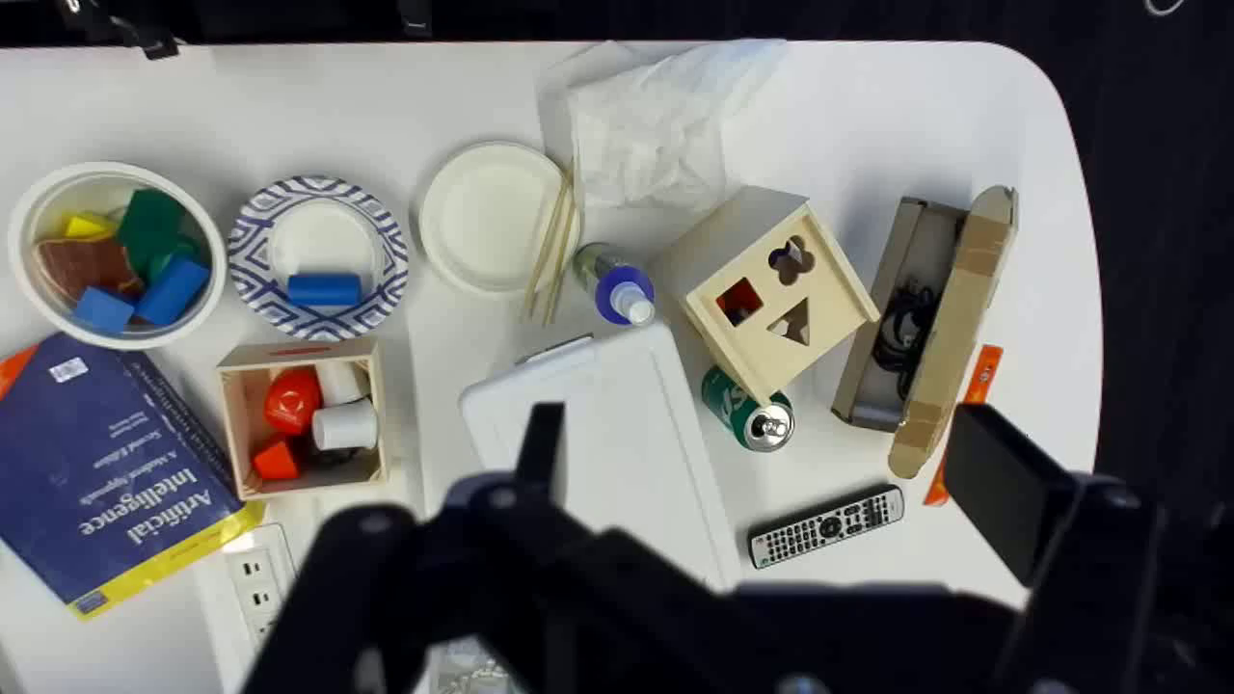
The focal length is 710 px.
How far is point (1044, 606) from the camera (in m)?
0.08
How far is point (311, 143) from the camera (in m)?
0.64
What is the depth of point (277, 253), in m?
0.66
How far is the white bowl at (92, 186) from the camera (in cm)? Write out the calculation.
Physical size ≈ 15.5 cm
Edge pixels: (117, 163), (117, 348)
Size in pixels = 348 - 163 = 185 px
Depth = focal length × physical size / size in pixels = 710 × 15.5 / 185 = 59.5 cm
